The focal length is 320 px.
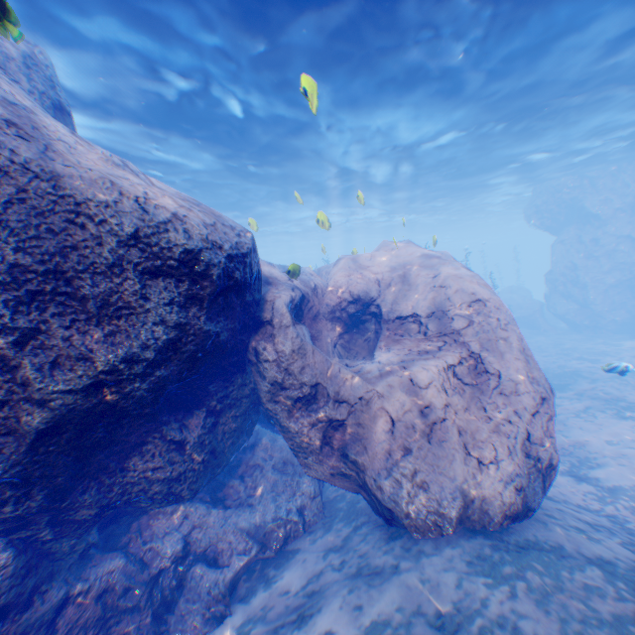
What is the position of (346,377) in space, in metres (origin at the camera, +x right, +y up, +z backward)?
(0.58, -1.19, -6.29)

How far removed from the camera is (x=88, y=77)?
9.77m

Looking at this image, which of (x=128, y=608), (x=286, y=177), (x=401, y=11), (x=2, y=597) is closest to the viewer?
(x=2, y=597)

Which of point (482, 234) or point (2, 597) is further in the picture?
point (482, 234)

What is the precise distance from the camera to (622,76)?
1230 centimetres

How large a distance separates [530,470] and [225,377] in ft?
18.9

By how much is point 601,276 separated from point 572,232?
413cm

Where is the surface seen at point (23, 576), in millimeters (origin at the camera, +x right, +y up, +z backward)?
(-3956, -3489, -4270)

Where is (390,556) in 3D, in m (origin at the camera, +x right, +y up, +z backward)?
(1.11, -3.63, -4.84)

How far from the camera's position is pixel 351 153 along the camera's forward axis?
17359mm

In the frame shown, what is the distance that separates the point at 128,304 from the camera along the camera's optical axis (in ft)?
12.7

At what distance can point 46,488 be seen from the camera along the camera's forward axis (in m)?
3.97

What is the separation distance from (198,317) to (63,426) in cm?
200

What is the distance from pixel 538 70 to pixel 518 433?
1313cm

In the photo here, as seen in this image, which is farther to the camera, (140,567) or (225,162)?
(225,162)

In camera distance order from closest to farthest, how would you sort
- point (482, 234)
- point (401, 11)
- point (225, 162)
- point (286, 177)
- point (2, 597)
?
point (2, 597)
point (401, 11)
point (225, 162)
point (286, 177)
point (482, 234)

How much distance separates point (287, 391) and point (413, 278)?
4275 millimetres

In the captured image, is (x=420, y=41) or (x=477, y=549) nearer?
(x=477, y=549)

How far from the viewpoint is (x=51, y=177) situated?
3.49m

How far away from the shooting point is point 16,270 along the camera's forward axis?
334 cm

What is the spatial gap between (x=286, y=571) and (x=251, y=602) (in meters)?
0.72

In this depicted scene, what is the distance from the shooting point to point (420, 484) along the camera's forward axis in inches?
210

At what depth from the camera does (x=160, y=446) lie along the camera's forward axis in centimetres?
520
